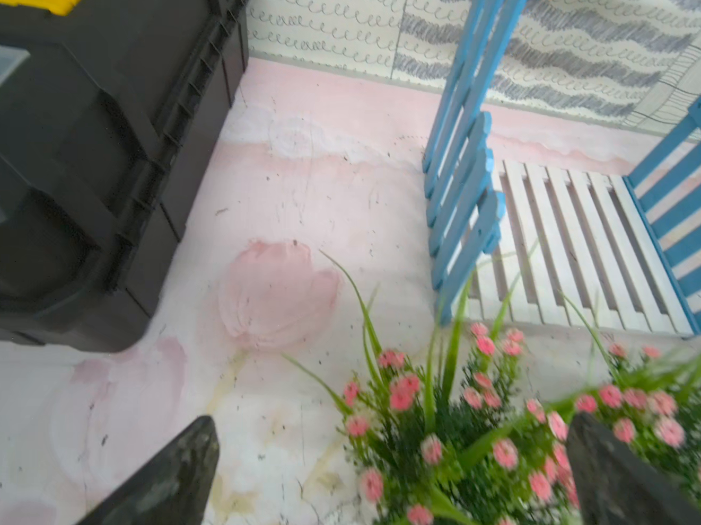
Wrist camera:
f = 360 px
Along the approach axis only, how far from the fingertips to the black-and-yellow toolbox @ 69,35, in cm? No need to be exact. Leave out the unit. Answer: 17
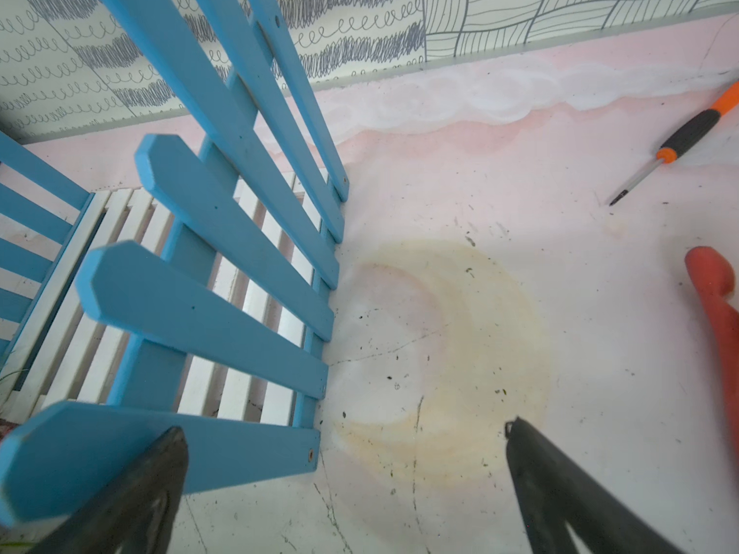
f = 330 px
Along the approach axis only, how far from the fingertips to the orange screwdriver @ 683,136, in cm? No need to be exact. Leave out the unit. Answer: 17
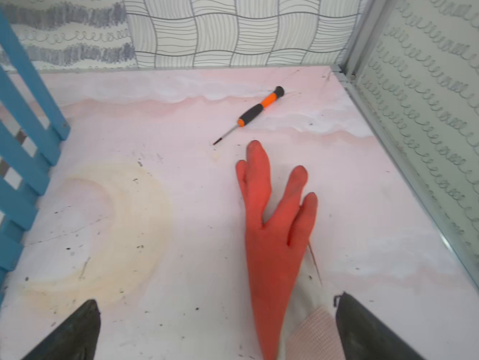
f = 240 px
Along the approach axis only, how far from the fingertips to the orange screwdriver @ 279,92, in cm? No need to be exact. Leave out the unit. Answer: 30
